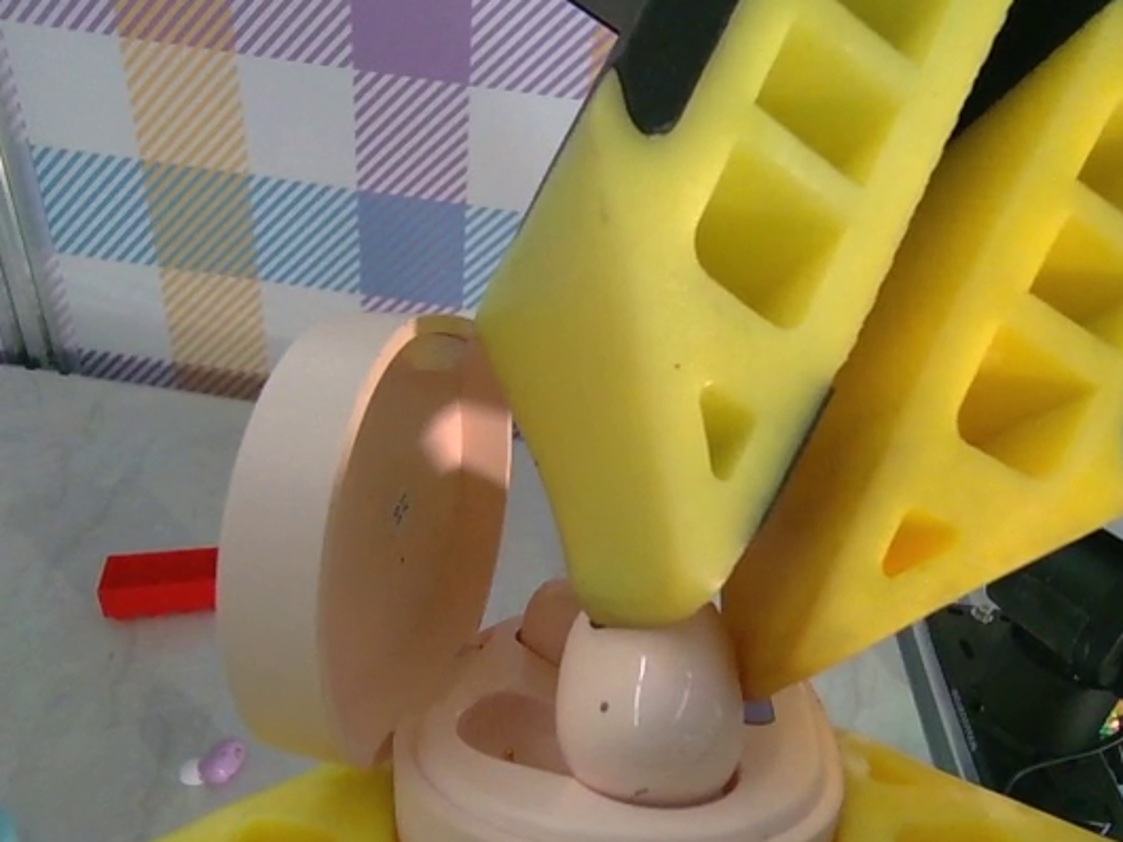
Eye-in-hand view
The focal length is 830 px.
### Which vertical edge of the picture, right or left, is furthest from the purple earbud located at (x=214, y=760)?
right

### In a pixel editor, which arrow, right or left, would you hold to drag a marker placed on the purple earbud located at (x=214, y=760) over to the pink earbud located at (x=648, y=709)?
right

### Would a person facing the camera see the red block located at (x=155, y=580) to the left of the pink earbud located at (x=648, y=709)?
no

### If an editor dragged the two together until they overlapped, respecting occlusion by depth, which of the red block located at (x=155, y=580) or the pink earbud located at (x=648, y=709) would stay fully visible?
the pink earbud

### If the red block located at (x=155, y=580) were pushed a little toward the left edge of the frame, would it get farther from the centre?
yes

